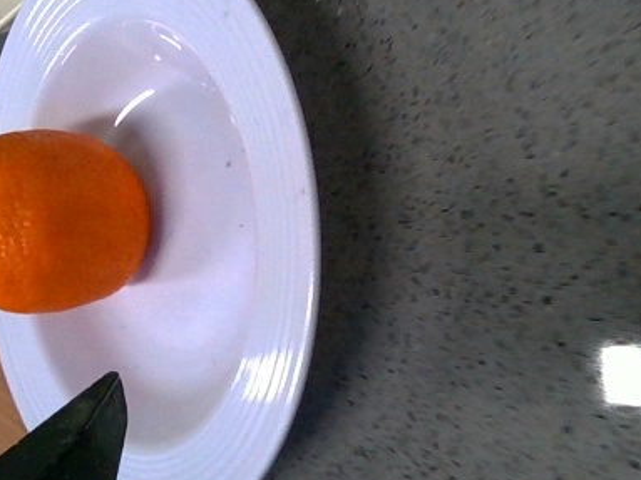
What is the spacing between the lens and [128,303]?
0.29 meters

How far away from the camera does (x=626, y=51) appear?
158mm

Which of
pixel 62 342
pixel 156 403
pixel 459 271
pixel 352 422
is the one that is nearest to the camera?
pixel 459 271

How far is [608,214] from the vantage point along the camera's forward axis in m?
0.16

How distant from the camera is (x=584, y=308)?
166mm

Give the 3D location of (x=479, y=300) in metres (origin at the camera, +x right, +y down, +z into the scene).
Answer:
(0.045, 0.017, 0.186)

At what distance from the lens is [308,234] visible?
178 mm

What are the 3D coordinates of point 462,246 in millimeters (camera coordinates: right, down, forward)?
(41, 2, 190)

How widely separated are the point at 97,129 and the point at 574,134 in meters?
0.21

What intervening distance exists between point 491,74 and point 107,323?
0.640 feet

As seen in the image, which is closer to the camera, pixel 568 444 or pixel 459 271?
pixel 568 444

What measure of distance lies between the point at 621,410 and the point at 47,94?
0.840ft

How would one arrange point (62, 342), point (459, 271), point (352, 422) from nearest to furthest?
point (459, 271) < point (352, 422) < point (62, 342)

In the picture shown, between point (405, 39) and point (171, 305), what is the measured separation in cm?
14.1

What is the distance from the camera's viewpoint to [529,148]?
176mm

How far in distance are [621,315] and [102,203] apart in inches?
7.22

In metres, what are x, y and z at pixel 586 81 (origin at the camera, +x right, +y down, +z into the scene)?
(0.067, -0.040, 0.165)

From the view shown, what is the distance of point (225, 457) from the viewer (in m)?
0.21

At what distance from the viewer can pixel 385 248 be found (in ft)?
0.68

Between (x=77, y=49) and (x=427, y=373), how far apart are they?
0.19 m

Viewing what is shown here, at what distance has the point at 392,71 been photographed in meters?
0.20

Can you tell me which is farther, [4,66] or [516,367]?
[4,66]

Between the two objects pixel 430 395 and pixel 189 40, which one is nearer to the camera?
pixel 430 395
